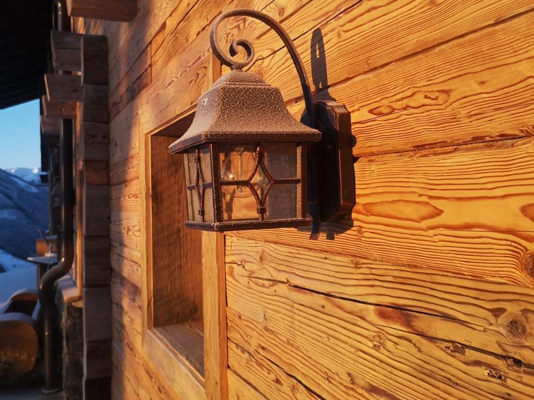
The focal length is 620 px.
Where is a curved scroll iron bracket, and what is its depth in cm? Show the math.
Position in the image: (316, 116)
Endpoints: (241, 9), (351, 208)
Span in the image = sqrt((351 - 241)^2 + (208 - 9)^2) = 227 px
True span ≈ 29.4 cm
Depth = focal length * true span / span in the image = 620 * 29.4 / 227 = 80.3 cm
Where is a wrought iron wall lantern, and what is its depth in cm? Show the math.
Position in the image: (263, 151)
Endpoints: (213, 25), (295, 224)
Span in the image = sqrt((295 - 213)^2 + (224 - 25)^2) = 215 px
True span ≈ 27.4 cm
Depth = focal length * true span / span in the image = 620 * 27.4 / 215 = 79.0 cm
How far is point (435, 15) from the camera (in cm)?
69.0
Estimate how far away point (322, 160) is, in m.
0.799
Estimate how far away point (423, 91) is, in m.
0.704
